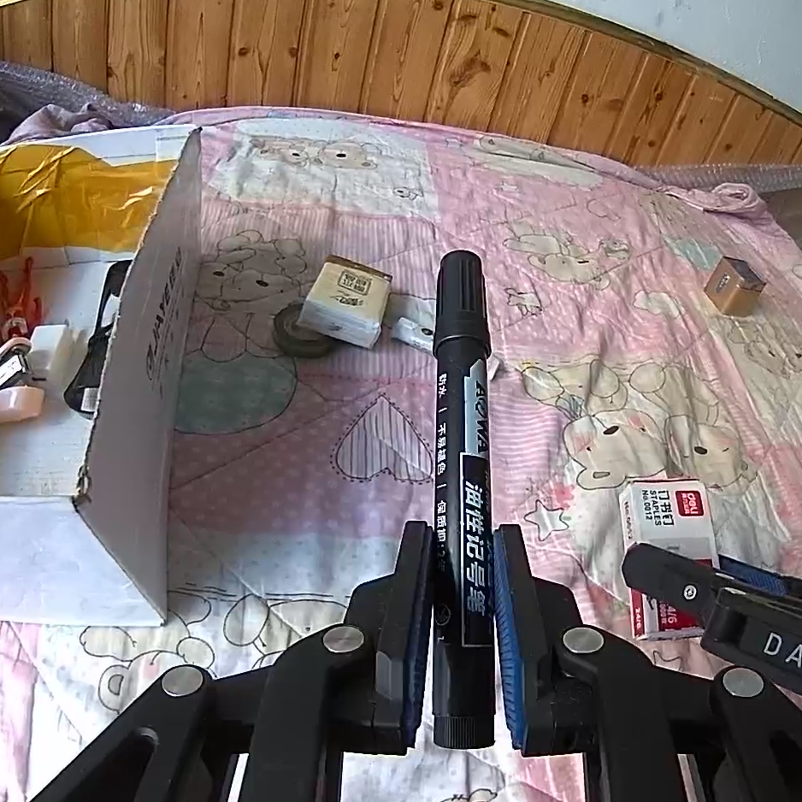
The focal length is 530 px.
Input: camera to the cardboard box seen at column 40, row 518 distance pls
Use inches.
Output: 4.9 in
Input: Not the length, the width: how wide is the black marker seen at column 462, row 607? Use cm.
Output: 1.3 cm
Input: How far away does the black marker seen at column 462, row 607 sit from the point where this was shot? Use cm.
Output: 10.9 cm
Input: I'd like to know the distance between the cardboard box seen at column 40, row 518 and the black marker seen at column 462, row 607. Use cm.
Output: 13.6 cm
